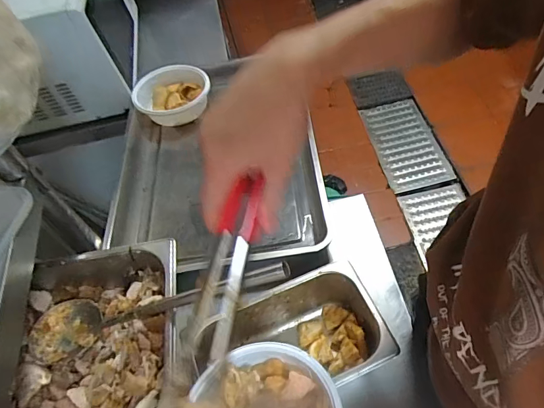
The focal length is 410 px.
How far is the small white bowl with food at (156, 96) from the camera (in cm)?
94.2
